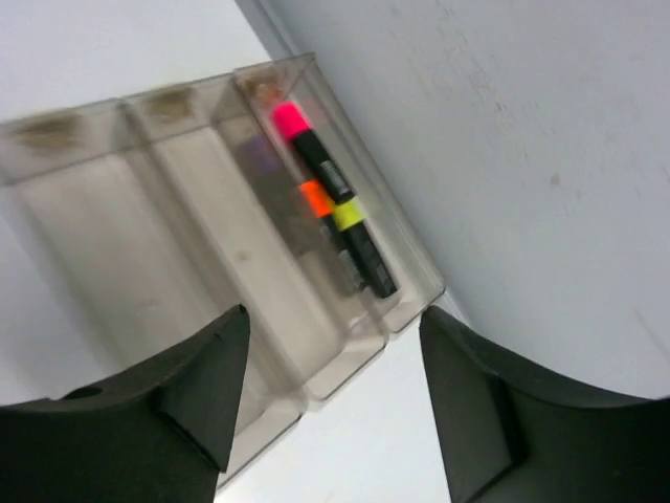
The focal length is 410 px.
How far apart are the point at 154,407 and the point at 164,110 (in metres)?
0.27

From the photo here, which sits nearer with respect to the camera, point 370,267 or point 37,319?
point 37,319

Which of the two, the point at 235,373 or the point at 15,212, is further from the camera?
the point at 15,212

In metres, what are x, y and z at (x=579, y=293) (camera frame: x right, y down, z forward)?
(0.213, 0.034, 0.368)

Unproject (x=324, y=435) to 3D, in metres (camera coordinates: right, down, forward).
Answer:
(-0.015, 0.140, 0.321)

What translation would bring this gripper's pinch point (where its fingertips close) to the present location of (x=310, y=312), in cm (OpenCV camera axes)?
(-2.4, 2.5, 19.0)

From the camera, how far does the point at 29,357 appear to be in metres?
0.24

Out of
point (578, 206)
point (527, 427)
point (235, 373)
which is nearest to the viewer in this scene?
point (527, 427)

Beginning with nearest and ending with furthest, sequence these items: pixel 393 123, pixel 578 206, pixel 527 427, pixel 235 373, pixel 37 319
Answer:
pixel 527 427 < pixel 235 373 < pixel 37 319 < pixel 578 206 < pixel 393 123

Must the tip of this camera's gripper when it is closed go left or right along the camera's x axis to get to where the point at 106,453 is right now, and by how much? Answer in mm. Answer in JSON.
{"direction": "left", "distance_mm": 30}

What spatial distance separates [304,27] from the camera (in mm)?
434

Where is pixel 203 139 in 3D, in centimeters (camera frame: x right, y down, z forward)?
(-11.3, -9.5, 33.3)

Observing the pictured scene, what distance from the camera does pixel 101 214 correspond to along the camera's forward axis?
28.1 centimetres

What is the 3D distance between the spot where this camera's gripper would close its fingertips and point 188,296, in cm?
18.3

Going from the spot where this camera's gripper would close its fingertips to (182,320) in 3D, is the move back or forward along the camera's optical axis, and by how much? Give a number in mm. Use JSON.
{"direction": "forward", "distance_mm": 141}

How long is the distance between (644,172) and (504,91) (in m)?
0.12

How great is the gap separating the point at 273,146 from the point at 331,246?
3.69 inches

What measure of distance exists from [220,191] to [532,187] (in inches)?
10.40

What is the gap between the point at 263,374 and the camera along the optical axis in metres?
0.31

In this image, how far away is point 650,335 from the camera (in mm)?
341

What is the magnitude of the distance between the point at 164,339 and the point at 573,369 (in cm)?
37.8

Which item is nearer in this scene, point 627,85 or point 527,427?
point 527,427

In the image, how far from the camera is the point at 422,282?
1.402 ft

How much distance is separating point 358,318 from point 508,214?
17.1 centimetres

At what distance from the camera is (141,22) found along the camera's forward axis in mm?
334

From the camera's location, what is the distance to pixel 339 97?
0.45 meters

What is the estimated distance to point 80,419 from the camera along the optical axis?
0.05 metres
